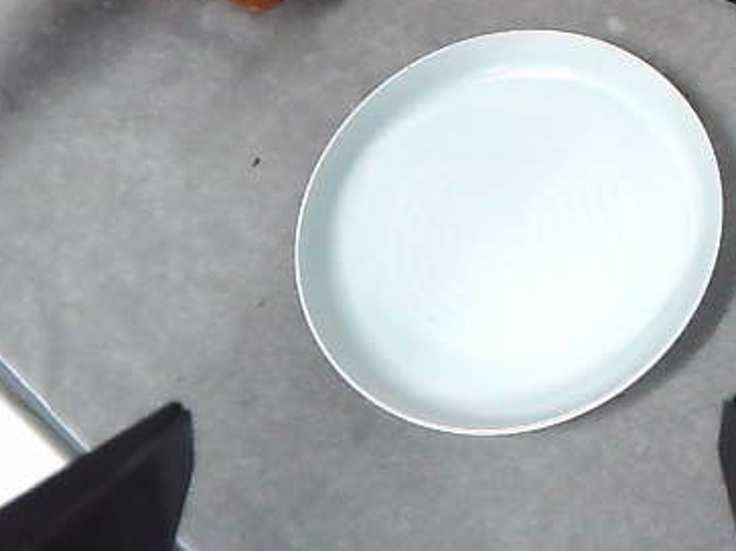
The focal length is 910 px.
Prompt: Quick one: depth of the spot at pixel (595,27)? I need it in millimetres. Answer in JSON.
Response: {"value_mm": 417}

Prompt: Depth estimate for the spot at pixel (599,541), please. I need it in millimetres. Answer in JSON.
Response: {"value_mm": 340}

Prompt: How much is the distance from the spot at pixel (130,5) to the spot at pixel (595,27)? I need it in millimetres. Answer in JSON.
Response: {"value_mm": 279}

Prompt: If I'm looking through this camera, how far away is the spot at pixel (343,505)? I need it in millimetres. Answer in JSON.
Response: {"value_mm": 385}

